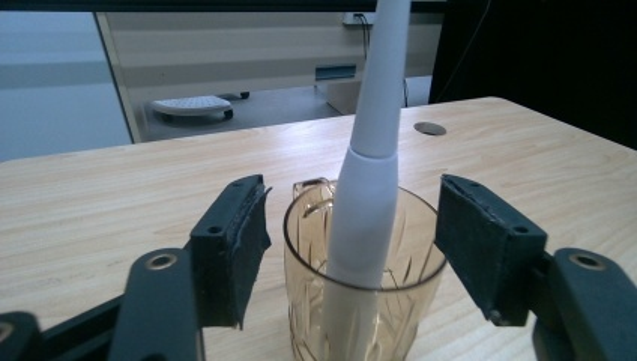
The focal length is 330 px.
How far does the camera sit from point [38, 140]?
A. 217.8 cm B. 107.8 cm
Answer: B. 107.8 cm
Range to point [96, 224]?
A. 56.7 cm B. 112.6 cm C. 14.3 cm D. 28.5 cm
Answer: D. 28.5 cm
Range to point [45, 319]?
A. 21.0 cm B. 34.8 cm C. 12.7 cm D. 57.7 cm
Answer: A. 21.0 cm
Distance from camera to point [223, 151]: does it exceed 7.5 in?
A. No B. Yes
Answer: B. Yes
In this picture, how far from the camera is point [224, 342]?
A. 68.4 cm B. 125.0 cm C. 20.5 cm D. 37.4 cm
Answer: C. 20.5 cm
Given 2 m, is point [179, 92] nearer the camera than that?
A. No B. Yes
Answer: B. Yes
